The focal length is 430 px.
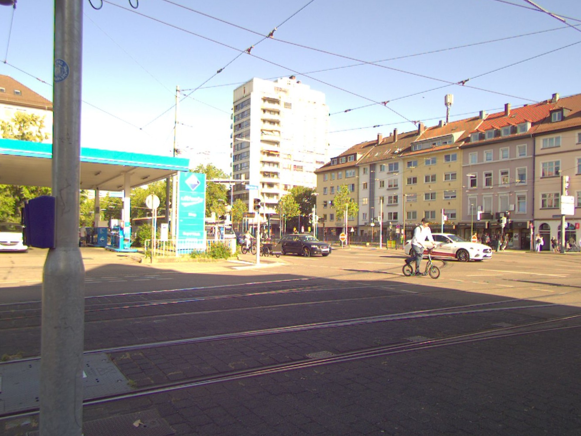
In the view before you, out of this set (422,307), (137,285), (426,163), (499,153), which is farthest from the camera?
(426,163)

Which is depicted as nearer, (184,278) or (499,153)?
(184,278)

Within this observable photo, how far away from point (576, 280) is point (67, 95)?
15.1 metres

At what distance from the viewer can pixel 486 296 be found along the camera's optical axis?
31.4 ft

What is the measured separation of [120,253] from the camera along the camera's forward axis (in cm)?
2088

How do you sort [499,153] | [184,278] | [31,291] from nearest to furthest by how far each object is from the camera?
[31,291]
[184,278]
[499,153]

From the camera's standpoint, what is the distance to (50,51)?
1.54 meters

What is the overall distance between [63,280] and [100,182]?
2393cm

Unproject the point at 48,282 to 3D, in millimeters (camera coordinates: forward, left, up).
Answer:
(10445, 6266, -1601)

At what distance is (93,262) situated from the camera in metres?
15.5

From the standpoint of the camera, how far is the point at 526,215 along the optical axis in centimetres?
5861

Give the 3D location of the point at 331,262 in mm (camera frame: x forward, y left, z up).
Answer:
(19112, -1751, -1908)

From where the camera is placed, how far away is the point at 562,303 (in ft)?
29.1

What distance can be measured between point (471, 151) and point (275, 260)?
177ft

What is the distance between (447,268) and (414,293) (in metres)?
7.37

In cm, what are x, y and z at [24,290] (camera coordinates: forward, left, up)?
(873, 581, -152)

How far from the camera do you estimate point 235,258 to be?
63.3ft

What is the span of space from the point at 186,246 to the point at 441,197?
5696cm

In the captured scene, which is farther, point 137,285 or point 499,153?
point 499,153

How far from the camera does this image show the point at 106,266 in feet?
48.2

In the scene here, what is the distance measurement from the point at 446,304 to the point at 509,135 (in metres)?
59.4

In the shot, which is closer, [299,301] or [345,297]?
[299,301]

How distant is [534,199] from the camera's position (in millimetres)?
58022
